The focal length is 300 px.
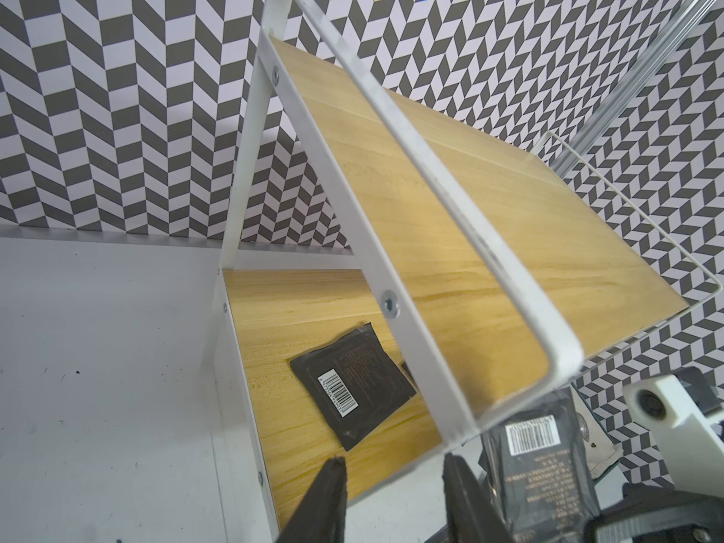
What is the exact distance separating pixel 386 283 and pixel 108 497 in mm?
354

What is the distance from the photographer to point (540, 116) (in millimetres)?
605

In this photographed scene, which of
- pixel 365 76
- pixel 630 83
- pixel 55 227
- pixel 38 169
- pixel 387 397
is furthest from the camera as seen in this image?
pixel 630 83

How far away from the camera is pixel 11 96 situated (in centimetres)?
31.0

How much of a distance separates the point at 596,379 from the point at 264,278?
78.8cm

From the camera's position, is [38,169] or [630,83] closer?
[38,169]

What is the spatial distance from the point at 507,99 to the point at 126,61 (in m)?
0.550

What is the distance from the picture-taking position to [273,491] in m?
0.189

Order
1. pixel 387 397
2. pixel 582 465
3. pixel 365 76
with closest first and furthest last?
pixel 365 76, pixel 582 465, pixel 387 397

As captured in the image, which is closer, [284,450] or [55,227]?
[284,450]

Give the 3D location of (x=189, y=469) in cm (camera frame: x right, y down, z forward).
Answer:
(-17.7, 19.1, 31.0)

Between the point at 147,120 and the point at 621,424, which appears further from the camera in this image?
the point at 621,424

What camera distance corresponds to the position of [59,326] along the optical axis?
1.121 ft

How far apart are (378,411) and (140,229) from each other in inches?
16.70

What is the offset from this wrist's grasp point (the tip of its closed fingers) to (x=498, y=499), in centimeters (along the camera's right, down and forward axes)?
(7.7, 7.2, 7.8)

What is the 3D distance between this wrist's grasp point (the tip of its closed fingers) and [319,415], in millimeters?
150

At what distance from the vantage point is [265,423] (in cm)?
21.1

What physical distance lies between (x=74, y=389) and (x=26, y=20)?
316mm

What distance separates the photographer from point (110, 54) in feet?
1.028

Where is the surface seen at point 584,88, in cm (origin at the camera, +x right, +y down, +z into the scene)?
(44.1, -33.9, 59.4)

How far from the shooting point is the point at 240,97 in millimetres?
382

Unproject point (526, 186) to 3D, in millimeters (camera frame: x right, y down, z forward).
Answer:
(123, -59, 224)

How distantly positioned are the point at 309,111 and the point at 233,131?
33.2 cm

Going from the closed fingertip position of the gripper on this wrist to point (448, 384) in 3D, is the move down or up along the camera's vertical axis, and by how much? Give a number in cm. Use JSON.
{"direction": "up", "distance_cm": 2.8}

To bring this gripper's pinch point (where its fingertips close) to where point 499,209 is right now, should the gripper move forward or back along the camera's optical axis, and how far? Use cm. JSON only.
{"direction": "forward", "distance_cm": 7.5}

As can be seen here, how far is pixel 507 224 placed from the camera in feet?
0.520

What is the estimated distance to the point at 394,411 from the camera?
25.8cm
